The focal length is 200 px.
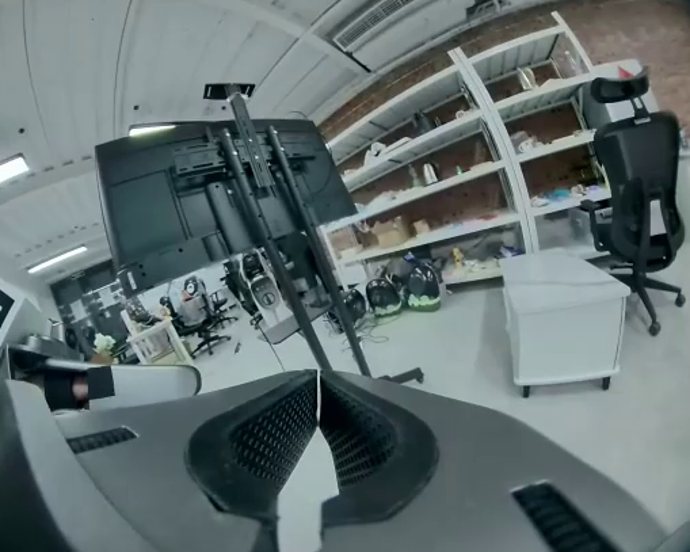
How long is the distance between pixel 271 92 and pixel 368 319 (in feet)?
9.59

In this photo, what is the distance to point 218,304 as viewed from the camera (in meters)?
3.66

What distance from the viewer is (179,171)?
56.2cm

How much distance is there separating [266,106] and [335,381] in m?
3.23

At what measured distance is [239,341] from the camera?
2.74 m

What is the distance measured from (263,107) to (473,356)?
3.42m

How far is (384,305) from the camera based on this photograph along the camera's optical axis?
6.459ft

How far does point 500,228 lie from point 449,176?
80.3cm

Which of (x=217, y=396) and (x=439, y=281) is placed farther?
(x=439, y=281)

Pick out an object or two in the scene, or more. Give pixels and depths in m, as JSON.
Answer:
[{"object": "dark screen", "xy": [186, 198], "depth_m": 0.643}, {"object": "stand", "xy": [307, 326], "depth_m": 0.811}]

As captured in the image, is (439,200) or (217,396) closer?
(217,396)

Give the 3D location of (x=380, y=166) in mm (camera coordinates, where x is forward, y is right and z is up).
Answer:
(1940, 376, 1109)

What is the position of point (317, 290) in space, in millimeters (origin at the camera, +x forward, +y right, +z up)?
(1033, -136, -76)

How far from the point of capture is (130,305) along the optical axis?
1673mm

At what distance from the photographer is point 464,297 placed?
1.81 m

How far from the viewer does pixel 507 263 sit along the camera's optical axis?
139.2 cm

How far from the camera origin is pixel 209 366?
7.102 feet

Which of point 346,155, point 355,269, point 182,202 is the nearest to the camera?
point 182,202
